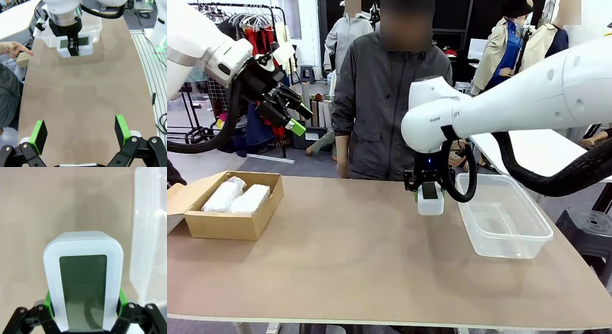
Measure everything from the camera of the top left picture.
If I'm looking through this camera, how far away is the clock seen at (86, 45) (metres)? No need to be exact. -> Roughly 0.42 m.
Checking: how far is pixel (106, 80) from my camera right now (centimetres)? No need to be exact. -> Roughly 56 cm.
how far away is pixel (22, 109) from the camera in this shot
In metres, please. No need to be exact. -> Roughly 0.54 m.
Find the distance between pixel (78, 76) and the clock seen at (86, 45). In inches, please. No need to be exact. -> Roughly 8 in.
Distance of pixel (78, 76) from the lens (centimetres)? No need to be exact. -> Roughly 58 cm.
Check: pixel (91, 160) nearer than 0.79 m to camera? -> Yes.
